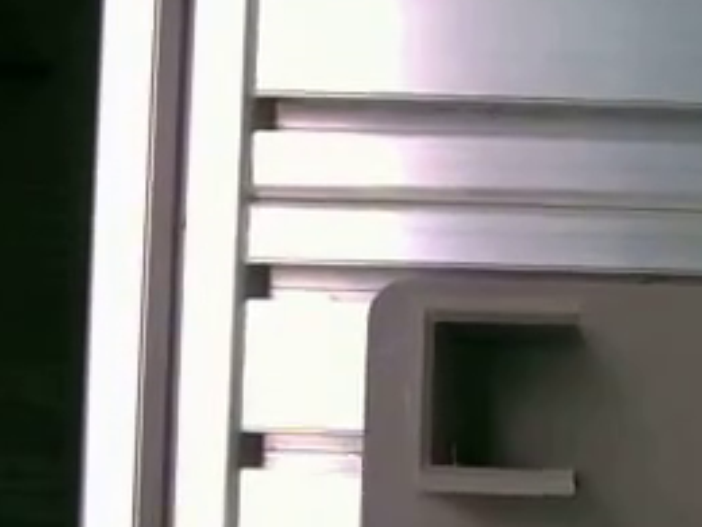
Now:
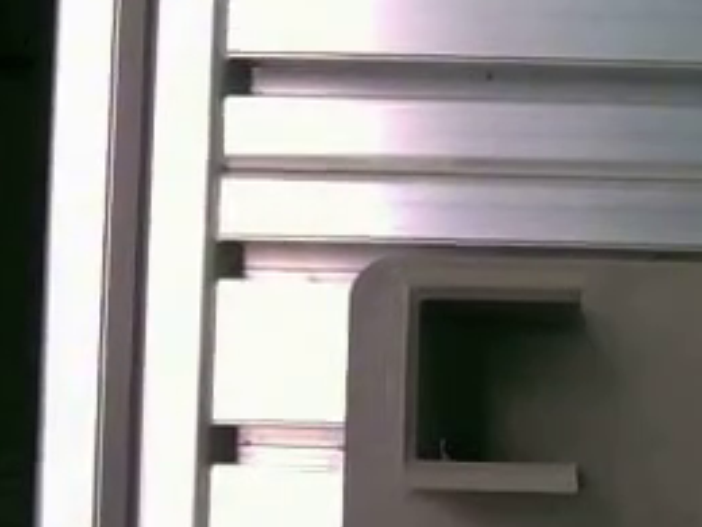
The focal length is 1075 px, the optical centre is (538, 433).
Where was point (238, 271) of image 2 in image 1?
[266, 291]
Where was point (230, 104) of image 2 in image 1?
[259, 138]
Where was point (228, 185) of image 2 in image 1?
[256, 213]
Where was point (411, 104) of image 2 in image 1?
[426, 139]
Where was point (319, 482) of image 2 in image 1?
[340, 484]
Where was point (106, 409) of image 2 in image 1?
[144, 417]
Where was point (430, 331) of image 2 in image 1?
[443, 348]
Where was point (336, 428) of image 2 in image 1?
[355, 435]
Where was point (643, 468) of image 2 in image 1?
[635, 473]
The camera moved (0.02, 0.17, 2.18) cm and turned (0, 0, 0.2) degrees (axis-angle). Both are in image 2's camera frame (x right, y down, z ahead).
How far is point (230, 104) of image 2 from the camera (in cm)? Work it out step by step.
In image 1: (259, 138)
Lens distortion: small
Corrected for the turn = (259, 138) rotated by (0, 0, -0.2) degrees = (258, 139)
Disparity in y = 139 − 104 = 35 px
Pixels from centre = 139 − 433 = -294 px
Depth = (focal length × move down − pixels from centre × move ahead) / disparity = (1075 × 0.17 − (-294) × 2.18) / 35 = (182.75 − (-640.92)) / 35 = 823.67 / 35 = 23.5 cm
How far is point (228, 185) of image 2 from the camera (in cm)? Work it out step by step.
In image 1: (256, 213)
Lens distortion: small
Corrected for the turn = (256, 213) rotated by (0, 0, -0.2) degrees = (255, 214)
Disparity in y = 214 − 185 = 29 px
Pixels from centre = 214 − 433 = -219 px
Depth = (focal length × move down − pixels from centre × move ahead) / disparity = (1075 × 0.17 − (-219) × 2.18) / 29 = (182.75 − (-477.42)) / 29 = 660.17 / 29 = 22.8 cm
